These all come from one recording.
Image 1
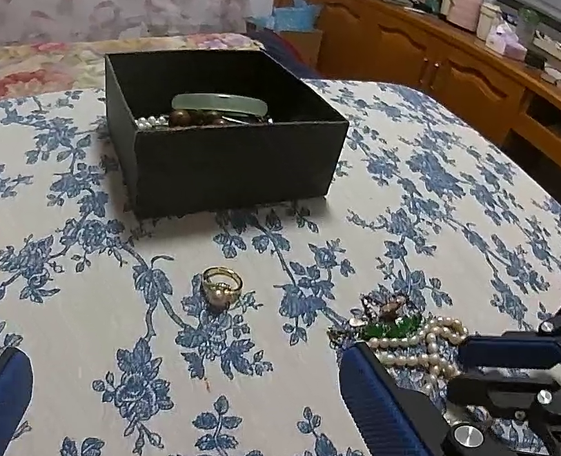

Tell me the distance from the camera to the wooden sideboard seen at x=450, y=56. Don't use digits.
One hundred thirty-eight centimetres.
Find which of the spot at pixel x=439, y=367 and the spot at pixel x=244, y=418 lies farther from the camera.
The spot at pixel x=439, y=367.
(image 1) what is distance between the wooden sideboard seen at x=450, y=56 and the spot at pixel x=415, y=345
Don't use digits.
One hundred forty-six centimetres.
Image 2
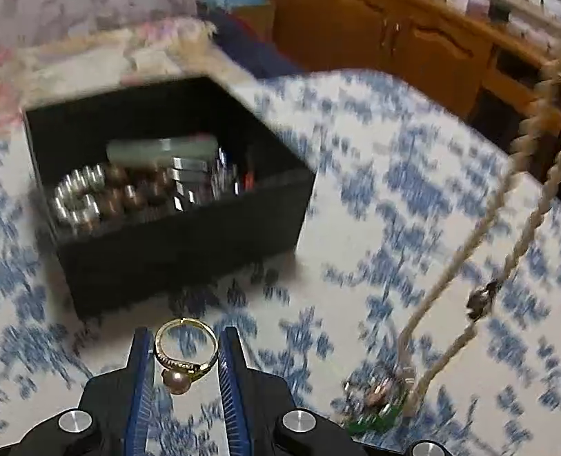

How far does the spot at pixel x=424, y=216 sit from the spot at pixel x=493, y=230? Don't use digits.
Six centimetres.
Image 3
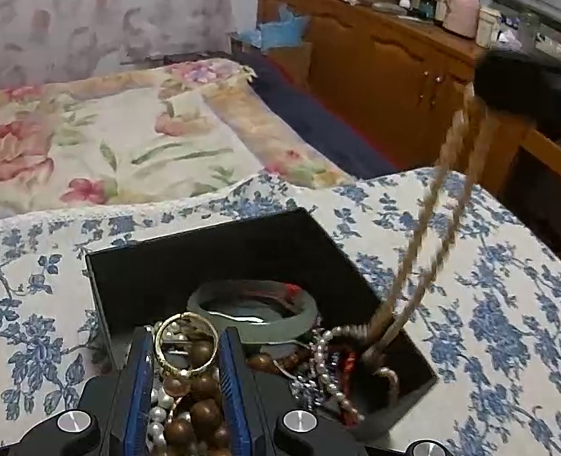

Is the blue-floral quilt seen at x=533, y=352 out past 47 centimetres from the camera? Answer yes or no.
No.
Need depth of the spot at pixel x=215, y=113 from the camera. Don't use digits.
One hundred eight centimetres.
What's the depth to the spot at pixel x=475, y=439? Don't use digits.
Twenty-one centimetres.
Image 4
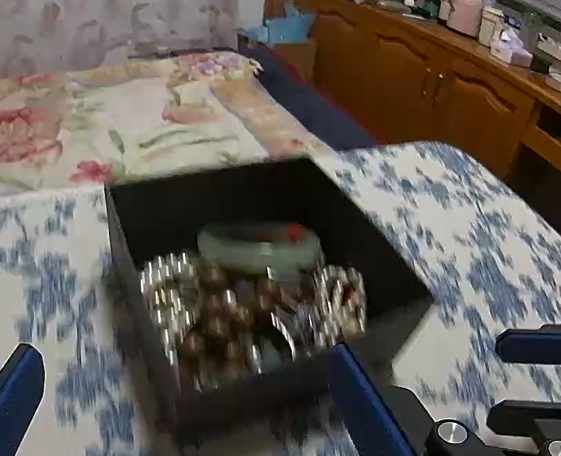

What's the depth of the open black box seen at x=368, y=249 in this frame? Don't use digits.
Twenty-three centimetres.
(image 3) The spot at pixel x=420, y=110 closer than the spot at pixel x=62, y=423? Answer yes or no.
No.
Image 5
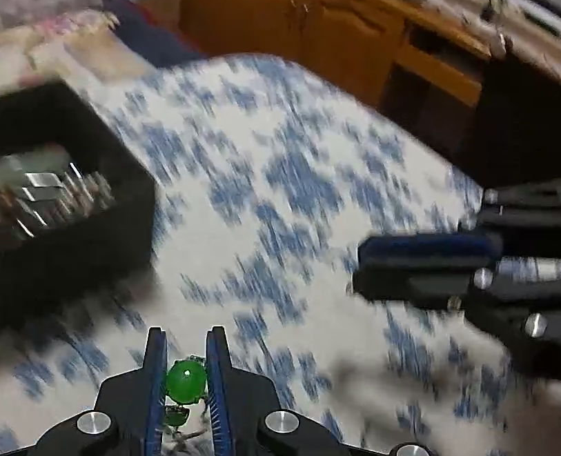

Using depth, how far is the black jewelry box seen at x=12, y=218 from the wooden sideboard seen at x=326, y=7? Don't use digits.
One hundred thirty-nine centimetres.
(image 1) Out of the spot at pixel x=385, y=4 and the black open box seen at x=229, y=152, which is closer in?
The black open box seen at x=229, y=152.
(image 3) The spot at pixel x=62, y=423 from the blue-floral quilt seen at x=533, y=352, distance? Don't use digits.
Thirty-two centimetres.
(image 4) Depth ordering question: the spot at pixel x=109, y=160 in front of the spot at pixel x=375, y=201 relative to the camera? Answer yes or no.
No.
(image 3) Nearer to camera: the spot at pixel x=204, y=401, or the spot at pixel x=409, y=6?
The spot at pixel x=204, y=401.
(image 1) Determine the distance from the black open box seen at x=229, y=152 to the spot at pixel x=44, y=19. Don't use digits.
One hundred ninety-eight centimetres.
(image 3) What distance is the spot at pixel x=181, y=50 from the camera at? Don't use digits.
One hundred ninety-six centimetres.
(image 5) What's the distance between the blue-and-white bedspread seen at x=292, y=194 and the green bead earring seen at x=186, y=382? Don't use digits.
Nineteen centimetres.
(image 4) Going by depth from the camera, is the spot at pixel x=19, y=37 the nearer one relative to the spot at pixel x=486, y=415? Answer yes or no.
No.
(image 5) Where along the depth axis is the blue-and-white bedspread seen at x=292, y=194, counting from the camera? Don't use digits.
Twenty-nine centimetres.
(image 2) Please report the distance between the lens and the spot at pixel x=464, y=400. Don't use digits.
Nineteen centimetres.
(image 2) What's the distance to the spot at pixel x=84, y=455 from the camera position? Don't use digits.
Six centimetres.
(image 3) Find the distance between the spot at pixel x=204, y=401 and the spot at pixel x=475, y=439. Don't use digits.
Sixteen centimetres.
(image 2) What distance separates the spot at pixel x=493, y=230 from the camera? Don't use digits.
Thirty centimetres.
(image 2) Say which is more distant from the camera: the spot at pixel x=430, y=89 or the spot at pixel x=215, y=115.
The spot at pixel x=430, y=89.
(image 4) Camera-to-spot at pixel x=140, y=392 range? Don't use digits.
Eighteen centimetres.
